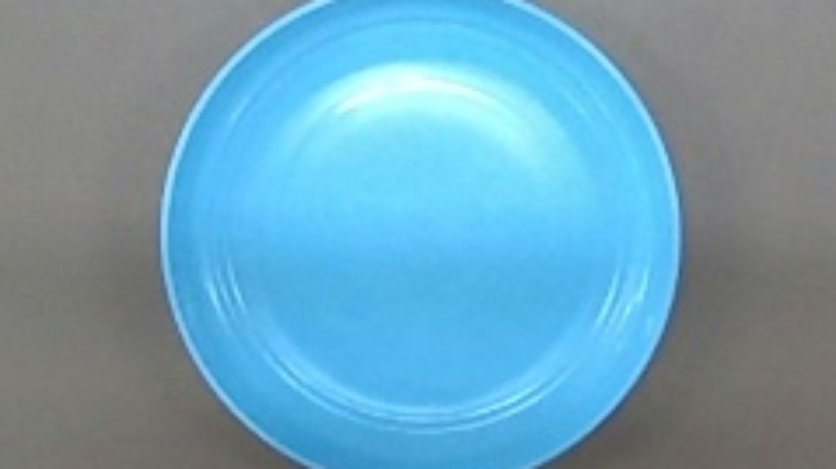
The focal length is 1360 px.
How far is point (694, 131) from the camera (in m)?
0.534
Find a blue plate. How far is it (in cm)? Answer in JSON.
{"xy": [421, 236], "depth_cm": 53.3}
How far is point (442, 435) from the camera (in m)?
0.533
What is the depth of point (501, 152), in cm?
52.9
